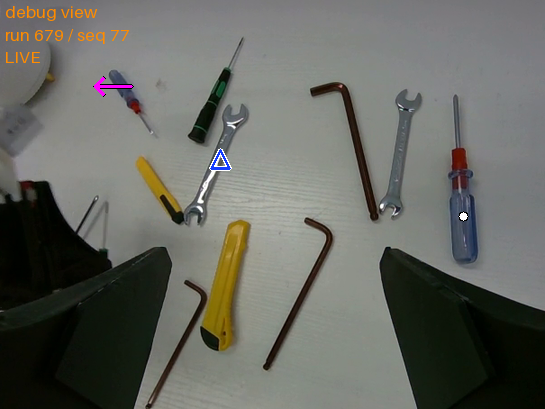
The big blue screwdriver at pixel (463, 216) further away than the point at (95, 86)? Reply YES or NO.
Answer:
NO
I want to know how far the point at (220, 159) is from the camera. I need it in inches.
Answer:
Around 15.6 inches
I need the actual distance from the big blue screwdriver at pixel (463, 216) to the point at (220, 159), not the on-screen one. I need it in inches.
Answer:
Around 9.7 inches
